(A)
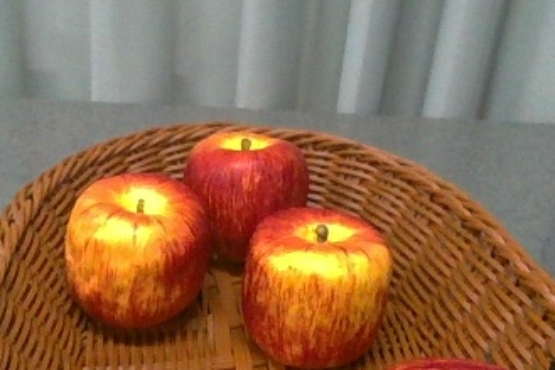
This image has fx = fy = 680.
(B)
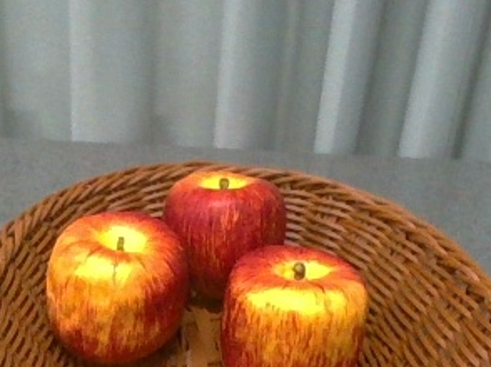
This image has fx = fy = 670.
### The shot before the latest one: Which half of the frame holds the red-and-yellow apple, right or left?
left

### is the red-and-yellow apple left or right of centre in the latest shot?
left

